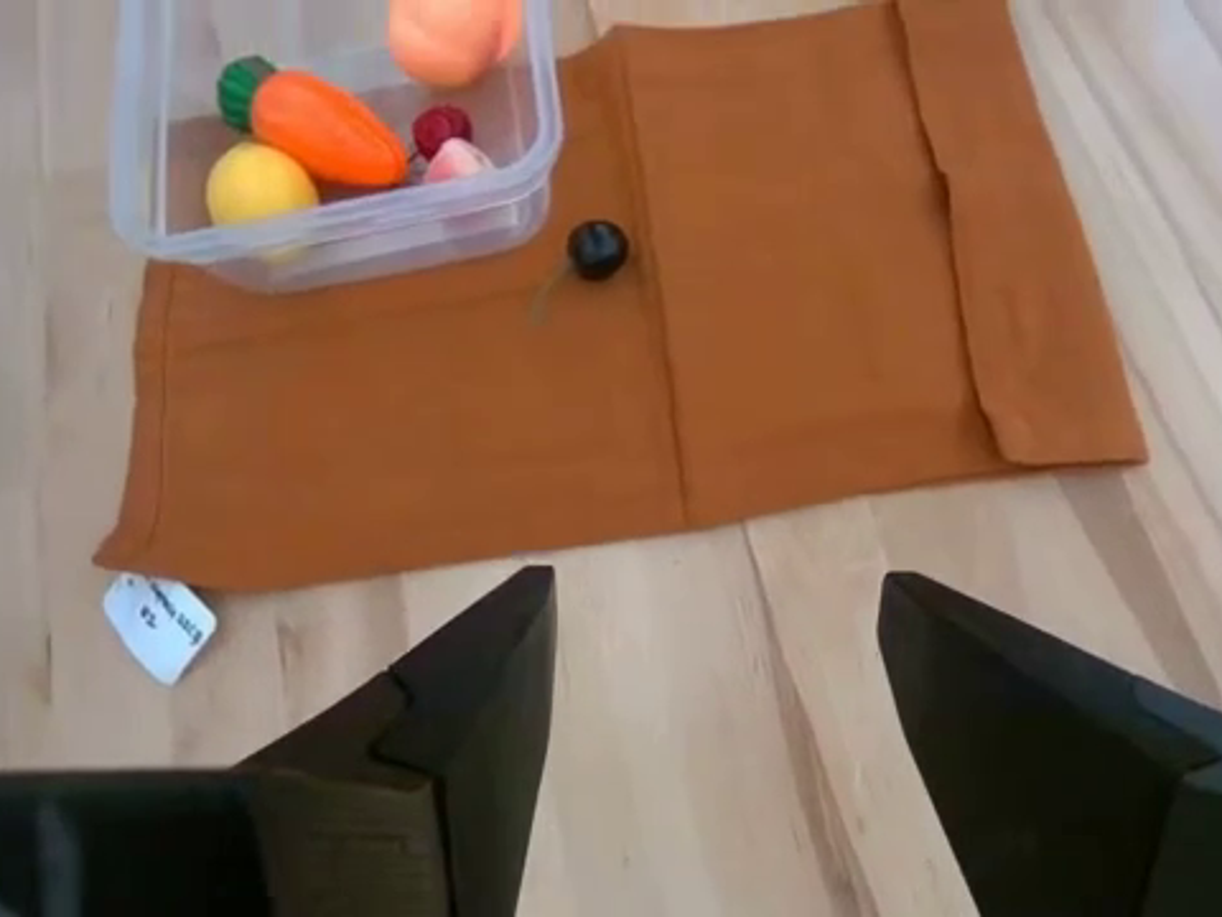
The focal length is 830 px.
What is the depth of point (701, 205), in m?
0.353
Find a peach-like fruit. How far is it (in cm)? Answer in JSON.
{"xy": [451, 39], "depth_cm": 35.1}
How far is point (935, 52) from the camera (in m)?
0.365
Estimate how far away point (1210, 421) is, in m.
0.311
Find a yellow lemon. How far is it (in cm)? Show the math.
Location: (258, 184)
Edge pixels: (208, 190), (305, 169)
Span in pixels = sqrt((305 - 208)^2 + (190 - 169)^2) = 99 px
Actual span ≈ 3.9 cm
Depth = focal length * actual span / span in pixels = 830 * 3.9 / 99 = 32.7 cm
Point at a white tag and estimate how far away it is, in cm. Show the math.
Location: (159, 625)
Edge pixels: (127, 648), (188, 587)
Span in pixels = sqrt((188 - 127)^2 + (648 - 587)^2) = 86 px
Actual span ≈ 3.4 cm
Depth = focal length * actual span / span in pixels = 830 * 3.4 / 86 = 32.8 cm
